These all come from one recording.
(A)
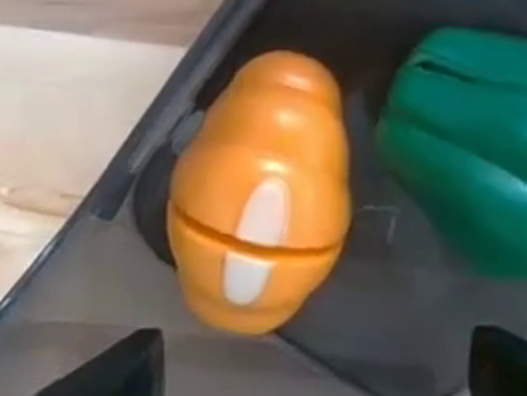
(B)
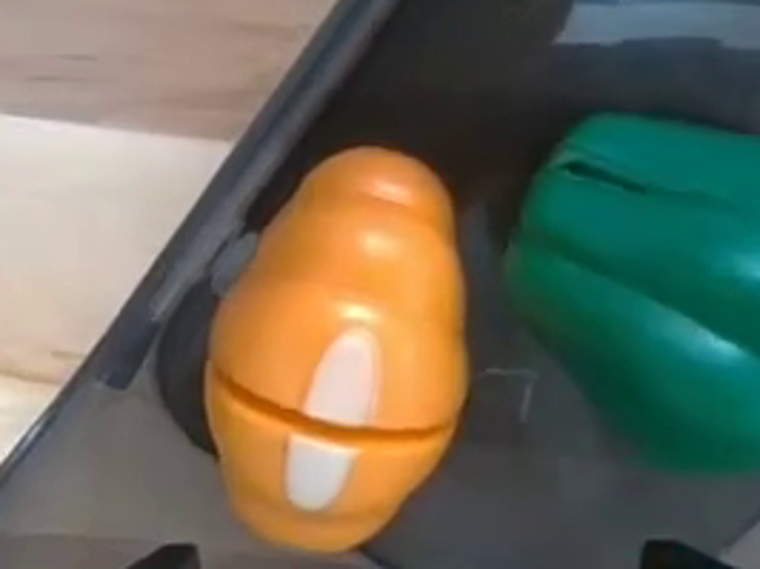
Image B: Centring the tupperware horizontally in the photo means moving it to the right.
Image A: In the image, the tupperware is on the left.
